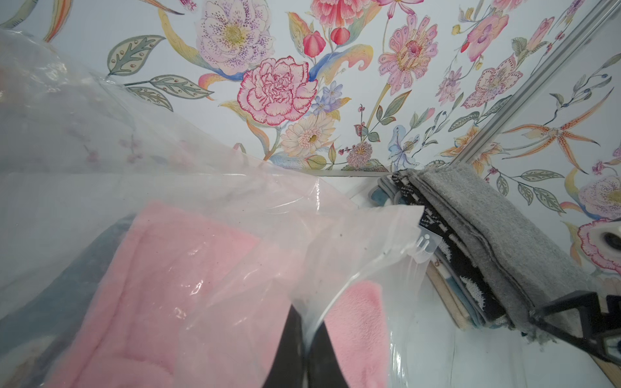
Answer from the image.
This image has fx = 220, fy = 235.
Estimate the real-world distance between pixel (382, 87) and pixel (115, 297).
around 22.5 inches

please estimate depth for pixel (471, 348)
around 15.1 inches

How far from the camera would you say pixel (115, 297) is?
around 8.4 inches

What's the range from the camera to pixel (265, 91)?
around 16.3 inches

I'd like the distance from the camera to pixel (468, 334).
around 15.7 inches

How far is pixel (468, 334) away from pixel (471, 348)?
around 0.8 inches

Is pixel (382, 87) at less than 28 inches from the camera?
yes

